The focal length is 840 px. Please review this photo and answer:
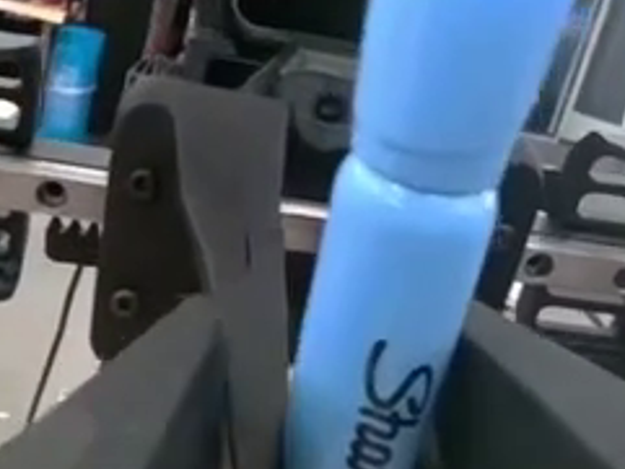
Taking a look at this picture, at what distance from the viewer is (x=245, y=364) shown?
112mm

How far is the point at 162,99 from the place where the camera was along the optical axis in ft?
0.467

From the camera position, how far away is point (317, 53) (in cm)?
18.0

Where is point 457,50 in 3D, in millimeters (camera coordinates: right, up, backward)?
(12, 16, -72)

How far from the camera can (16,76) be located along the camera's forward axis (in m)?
0.162

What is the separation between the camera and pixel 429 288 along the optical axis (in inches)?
3.27

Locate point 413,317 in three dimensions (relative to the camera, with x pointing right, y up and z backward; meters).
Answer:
(0.010, -0.008, -0.084)

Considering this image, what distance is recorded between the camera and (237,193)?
0.454 feet

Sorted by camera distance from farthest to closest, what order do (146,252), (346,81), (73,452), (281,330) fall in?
(346,81) → (146,252) → (281,330) → (73,452)

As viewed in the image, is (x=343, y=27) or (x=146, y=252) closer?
(x=146, y=252)

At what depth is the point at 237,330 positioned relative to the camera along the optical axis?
11.7 cm

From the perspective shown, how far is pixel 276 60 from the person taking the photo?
0.178 metres

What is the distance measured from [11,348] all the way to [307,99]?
2612mm

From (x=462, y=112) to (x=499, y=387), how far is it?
28 millimetres

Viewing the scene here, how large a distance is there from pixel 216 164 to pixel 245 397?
49 millimetres

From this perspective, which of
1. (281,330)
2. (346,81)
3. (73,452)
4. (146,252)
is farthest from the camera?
(346,81)

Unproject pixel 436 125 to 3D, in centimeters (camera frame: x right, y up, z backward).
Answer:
(1.1, 1.0, -7.6)

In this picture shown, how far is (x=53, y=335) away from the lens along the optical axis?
2.750m

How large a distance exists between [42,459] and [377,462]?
0.042 m

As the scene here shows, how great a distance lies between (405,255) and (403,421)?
2.1cm

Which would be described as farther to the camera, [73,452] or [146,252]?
[146,252]

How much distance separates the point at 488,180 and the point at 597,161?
0.116m

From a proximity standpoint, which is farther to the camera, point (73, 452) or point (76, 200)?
point (76, 200)
